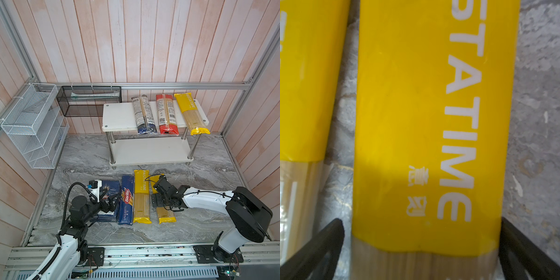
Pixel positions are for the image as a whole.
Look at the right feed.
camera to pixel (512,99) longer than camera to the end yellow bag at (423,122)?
Yep.
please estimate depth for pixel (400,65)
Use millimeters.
About 72 mm.
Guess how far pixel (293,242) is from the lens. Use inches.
About 3 in.
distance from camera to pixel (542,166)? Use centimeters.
About 10 cm.
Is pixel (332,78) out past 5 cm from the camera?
Yep.
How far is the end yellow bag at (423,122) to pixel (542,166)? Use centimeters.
About 8 cm.
